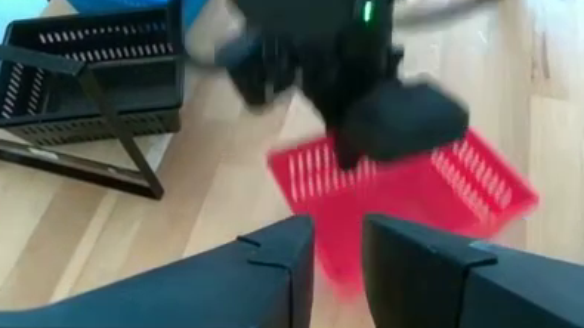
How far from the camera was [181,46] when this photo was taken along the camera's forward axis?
44.3cm

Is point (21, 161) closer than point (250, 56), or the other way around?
point (250, 56)

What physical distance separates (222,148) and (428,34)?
0.273 metres

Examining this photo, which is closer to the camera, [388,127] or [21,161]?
[388,127]

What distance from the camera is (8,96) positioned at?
414 mm

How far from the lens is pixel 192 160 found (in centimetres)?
46.5

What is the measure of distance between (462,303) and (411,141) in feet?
0.671

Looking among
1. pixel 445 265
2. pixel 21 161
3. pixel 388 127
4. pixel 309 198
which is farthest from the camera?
pixel 21 161

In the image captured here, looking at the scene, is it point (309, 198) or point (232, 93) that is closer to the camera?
point (309, 198)

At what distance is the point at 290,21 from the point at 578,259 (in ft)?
1.118

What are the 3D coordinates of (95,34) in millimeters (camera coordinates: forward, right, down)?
(446, -186, -122)

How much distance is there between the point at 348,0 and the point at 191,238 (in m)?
0.282

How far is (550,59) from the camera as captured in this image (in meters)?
0.522

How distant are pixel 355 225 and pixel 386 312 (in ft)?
0.962

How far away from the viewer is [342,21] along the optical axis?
20.5cm

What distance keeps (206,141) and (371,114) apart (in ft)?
0.779

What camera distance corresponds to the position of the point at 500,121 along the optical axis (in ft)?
1.570

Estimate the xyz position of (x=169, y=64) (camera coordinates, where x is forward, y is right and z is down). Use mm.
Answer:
(470, -121, -99)

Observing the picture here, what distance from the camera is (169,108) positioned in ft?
1.286

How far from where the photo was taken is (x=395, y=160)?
0.262 meters

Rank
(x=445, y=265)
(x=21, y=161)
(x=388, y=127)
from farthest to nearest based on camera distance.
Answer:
(x=21, y=161) > (x=388, y=127) > (x=445, y=265)

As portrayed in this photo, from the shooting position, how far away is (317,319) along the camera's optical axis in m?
0.380

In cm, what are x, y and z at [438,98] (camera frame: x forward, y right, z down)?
(28.4, 8.7, -3.9)
